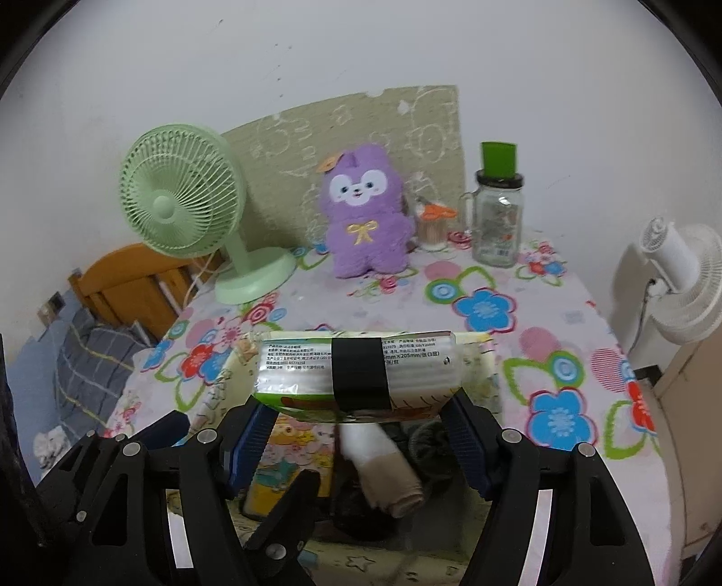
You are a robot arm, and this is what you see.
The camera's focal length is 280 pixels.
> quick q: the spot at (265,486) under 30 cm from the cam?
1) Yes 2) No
1
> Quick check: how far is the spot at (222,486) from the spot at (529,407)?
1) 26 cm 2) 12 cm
1
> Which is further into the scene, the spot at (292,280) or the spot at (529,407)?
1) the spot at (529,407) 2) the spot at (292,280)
2
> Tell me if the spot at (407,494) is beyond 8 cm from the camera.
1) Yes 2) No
1
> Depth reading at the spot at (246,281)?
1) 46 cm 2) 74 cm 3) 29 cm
1
